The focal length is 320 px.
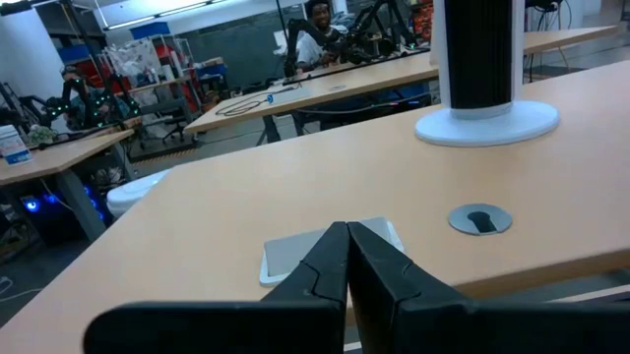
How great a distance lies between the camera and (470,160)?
569mm

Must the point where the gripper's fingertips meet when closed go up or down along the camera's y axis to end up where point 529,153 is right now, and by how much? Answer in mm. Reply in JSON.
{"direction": "up", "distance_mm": 64}

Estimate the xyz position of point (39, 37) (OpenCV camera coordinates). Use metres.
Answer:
(-3.662, -1.873, 4.160)

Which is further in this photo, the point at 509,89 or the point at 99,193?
the point at 99,193

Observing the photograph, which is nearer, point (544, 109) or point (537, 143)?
point (537, 143)

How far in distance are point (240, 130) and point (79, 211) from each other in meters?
2.619

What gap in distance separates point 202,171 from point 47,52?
5.001 metres

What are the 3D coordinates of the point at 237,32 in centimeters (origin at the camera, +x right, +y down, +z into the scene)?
(-128.4, -235.9, 508.6)

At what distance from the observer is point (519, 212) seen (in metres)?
0.405

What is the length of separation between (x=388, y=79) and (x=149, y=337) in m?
1.361

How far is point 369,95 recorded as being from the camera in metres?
1.335

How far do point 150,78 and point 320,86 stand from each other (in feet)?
13.728

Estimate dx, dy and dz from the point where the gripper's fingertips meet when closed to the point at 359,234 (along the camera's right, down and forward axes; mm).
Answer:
(2, -3, -17)

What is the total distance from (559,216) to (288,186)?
44.4 centimetres

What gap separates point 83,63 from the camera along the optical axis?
15.560 feet

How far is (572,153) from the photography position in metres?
0.510

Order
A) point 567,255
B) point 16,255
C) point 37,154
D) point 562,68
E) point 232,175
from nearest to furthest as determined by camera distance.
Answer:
point 567,255 → point 232,175 → point 37,154 → point 16,255 → point 562,68

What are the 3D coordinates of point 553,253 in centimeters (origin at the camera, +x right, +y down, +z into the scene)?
(24.9, 7.7, 33.2)

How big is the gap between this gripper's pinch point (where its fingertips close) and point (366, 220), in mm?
351

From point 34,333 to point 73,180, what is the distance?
5.961 feet

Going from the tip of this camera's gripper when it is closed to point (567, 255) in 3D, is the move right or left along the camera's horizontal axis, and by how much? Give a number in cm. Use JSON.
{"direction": "right", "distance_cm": 24.8}

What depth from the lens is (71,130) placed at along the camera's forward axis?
256.2cm

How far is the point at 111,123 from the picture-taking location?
2.439 metres

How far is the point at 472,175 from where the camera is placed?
519 mm

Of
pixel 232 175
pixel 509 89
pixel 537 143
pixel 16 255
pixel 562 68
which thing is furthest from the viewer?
pixel 562 68

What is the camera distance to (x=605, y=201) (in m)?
0.390
